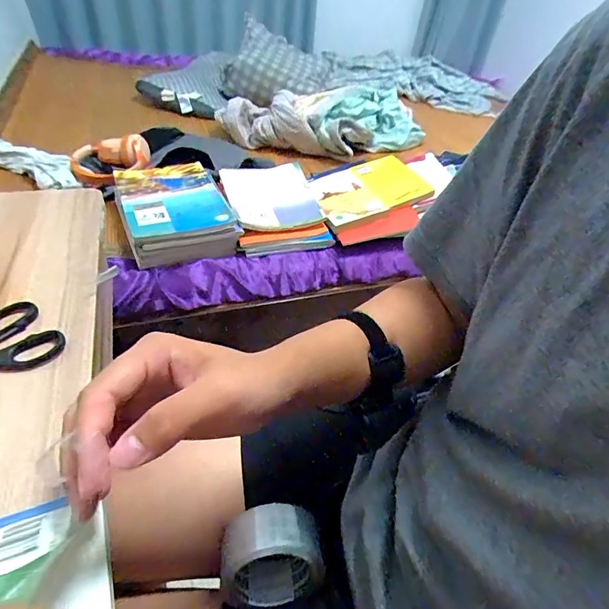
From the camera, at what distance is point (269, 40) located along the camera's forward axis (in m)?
1.579

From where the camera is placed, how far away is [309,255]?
38.05 inches

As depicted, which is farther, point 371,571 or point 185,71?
point 185,71

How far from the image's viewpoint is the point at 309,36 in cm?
200.6

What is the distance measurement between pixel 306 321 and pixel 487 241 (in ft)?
2.216

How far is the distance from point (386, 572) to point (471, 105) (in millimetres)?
2168

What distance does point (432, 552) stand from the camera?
302 millimetres

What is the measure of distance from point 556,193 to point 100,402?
0.922ft

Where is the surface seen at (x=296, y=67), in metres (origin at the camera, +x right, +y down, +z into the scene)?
(-0.034, -0.994, 1.683)

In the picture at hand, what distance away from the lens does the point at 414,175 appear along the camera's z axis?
42.52 inches

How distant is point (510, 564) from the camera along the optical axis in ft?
0.781

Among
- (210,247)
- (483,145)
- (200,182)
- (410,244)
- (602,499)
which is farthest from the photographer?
(200,182)

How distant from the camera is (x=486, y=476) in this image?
27.9cm

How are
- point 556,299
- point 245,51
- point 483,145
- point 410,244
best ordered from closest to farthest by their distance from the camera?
point 556,299 < point 483,145 < point 410,244 < point 245,51

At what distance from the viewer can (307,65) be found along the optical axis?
159.9 cm

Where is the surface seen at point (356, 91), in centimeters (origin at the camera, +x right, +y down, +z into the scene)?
(19.5, -80.6, 151.4)

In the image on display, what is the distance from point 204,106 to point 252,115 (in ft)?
0.888

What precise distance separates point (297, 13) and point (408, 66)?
2.309 ft

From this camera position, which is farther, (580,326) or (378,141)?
(378,141)

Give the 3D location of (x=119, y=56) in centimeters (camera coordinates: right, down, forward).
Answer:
(-68.7, -92.1, 149.0)

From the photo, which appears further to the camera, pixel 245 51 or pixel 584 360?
pixel 245 51

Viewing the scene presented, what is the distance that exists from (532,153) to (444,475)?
24.2cm

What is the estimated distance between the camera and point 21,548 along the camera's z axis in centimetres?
19.7
